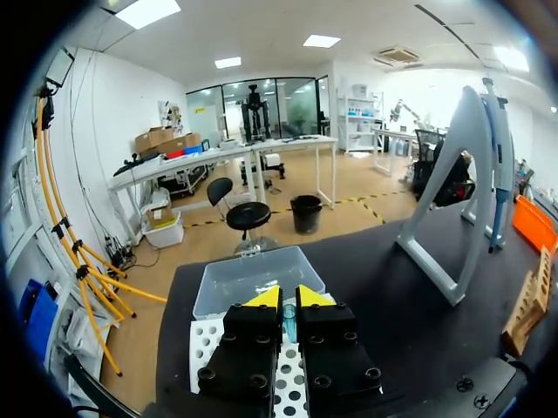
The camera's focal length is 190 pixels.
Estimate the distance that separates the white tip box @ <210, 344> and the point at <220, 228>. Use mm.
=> 1788
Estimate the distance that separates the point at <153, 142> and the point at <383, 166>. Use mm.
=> 4011
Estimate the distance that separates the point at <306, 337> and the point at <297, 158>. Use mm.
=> 4173
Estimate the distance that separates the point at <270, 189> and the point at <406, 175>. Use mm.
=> 2306
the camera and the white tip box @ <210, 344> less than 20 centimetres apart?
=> yes
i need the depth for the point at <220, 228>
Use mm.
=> 1787
